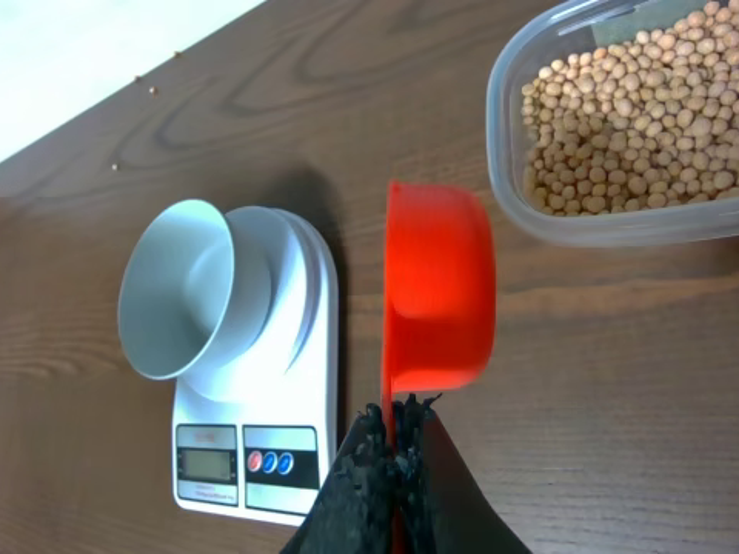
[INFO] estimated 3D distance, the point at (25, 310) to the point at (685, 440) (m): 0.708
[INFO] the point at (3, 186) camera distance (m): 0.773
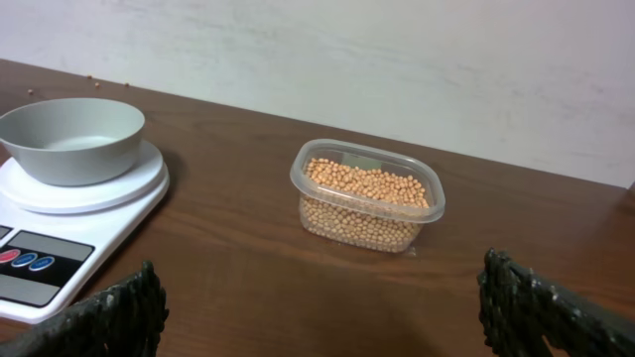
[INFO] estimated 3D distance, the point at (139, 228) to the point at (254, 192) (m): 0.131
[INFO] the point at (254, 192) camera distance (m): 0.396
